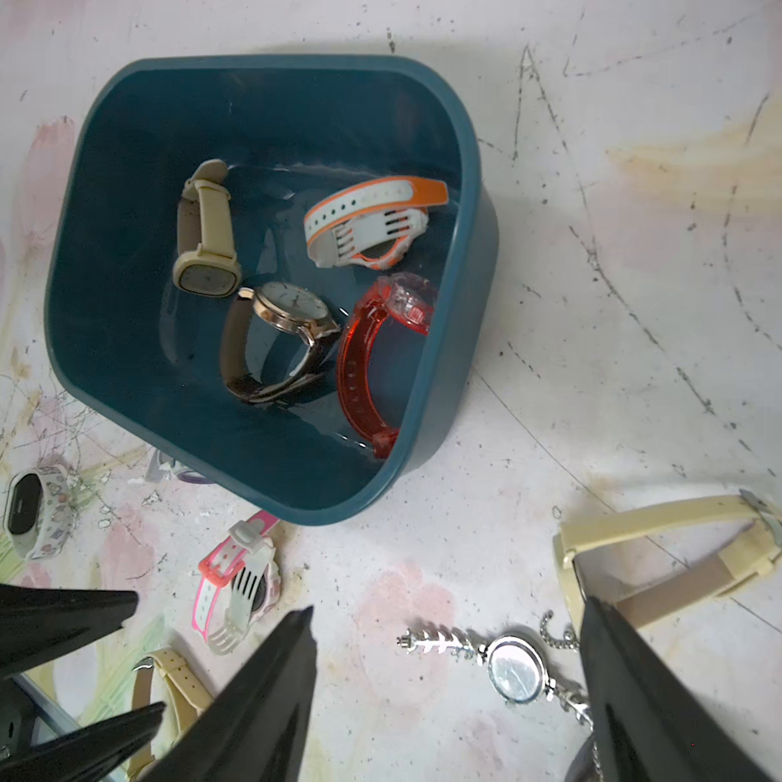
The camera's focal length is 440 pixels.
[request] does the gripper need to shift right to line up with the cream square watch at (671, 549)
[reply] Yep
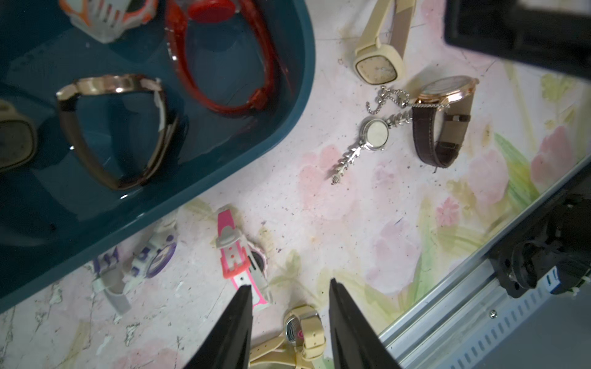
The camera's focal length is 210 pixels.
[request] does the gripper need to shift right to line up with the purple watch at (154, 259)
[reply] Nope
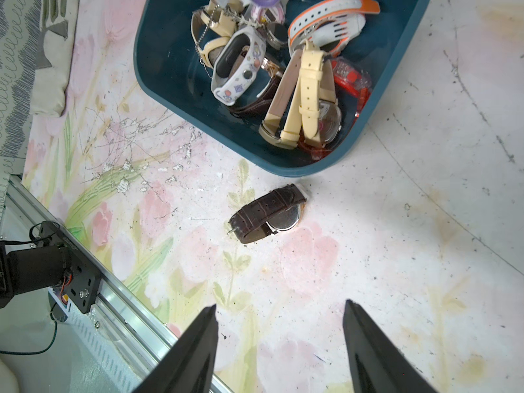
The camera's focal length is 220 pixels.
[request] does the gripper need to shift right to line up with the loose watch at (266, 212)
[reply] Nope
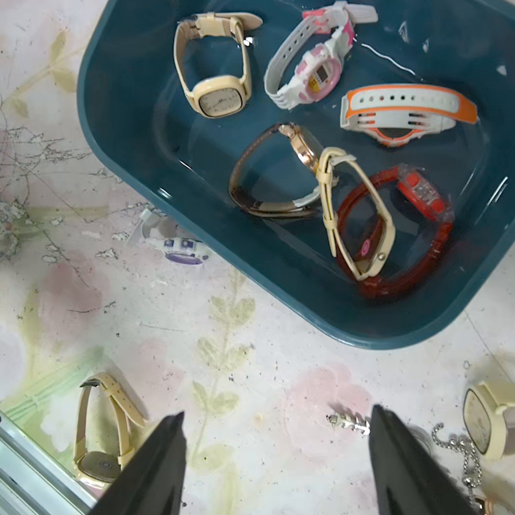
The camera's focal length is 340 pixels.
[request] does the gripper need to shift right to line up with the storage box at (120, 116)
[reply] Nope
